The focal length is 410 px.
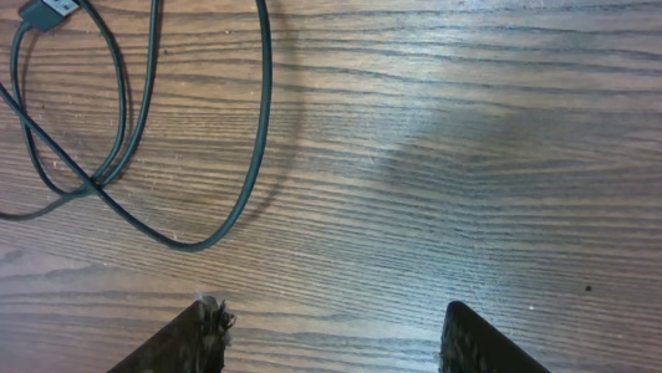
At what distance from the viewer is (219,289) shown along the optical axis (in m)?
0.245

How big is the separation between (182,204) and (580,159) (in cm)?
20.2

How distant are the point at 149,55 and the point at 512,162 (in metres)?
0.186

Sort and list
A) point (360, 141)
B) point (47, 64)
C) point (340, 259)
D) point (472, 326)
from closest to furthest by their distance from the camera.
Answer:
point (472, 326), point (360, 141), point (340, 259), point (47, 64)

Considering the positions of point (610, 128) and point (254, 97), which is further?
point (254, 97)

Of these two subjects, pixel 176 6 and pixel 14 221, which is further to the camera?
pixel 14 221

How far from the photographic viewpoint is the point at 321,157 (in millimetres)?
196

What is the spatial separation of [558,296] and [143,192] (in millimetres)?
227

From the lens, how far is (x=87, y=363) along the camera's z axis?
12.45 inches

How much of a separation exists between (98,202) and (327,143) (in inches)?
6.47

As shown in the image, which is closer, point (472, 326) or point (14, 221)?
point (472, 326)

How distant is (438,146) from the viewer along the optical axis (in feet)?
0.573

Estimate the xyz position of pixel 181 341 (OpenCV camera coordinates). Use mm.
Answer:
(-27, 28, 73)

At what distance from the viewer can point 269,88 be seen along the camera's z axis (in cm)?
19.1

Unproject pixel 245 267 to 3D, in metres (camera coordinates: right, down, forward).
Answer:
(-0.048, 0.046, 0.233)

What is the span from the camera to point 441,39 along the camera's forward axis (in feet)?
0.531

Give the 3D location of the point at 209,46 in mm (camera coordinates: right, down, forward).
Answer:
(-60, -70, 200)

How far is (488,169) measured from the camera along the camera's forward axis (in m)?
0.170

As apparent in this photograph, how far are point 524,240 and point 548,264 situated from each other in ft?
0.047

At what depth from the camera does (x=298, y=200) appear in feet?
0.681

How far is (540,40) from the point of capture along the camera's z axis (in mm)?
150

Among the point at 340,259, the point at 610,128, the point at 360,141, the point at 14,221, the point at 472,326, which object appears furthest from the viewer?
the point at 14,221

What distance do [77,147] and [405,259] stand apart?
210 mm
